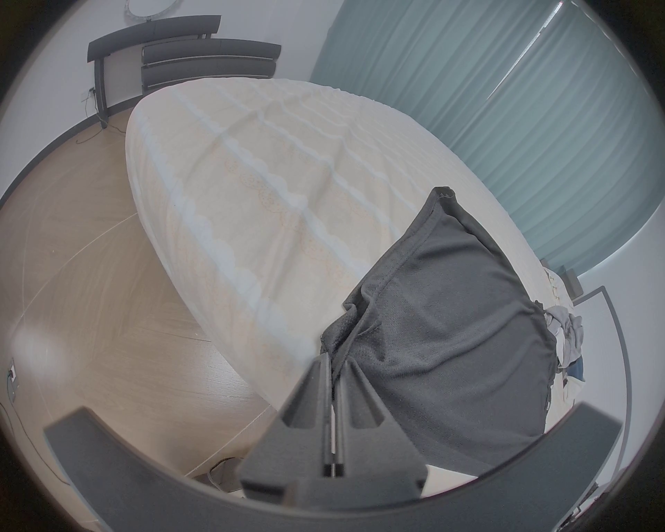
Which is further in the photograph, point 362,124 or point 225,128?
point 362,124

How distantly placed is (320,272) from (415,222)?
152 millimetres

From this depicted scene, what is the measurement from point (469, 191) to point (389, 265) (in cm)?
58.5

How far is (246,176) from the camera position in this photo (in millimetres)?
144

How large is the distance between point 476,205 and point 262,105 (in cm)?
59.6

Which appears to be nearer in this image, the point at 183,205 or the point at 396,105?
the point at 183,205

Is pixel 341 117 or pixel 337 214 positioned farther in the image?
pixel 341 117

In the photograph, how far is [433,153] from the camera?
20.59 inches

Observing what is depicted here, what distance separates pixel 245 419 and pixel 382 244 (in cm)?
53.0

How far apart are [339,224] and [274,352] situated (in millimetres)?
116

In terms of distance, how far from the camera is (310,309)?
4.60 inches

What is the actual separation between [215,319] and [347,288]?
0.100 meters

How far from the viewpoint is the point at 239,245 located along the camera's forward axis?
118mm

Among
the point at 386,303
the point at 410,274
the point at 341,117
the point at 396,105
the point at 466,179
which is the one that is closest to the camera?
the point at 386,303

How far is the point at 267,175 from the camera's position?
152 millimetres

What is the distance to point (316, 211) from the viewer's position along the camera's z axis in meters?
0.156

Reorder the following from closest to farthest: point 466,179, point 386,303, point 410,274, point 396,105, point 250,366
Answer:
point 250,366
point 386,303
point 410,274
point 466,179
point 396,105

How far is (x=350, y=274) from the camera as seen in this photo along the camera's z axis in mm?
141

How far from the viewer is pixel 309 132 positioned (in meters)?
0.228

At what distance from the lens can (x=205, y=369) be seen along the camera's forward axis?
1.202 feet

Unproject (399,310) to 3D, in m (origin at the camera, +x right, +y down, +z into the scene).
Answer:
(0.054, 0.035, 0.136)

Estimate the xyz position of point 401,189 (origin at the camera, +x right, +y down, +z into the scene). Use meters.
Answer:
(0.104, -0.115, 0.246)

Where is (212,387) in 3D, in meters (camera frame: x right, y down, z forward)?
(-0.306, 0.308, 0.354)
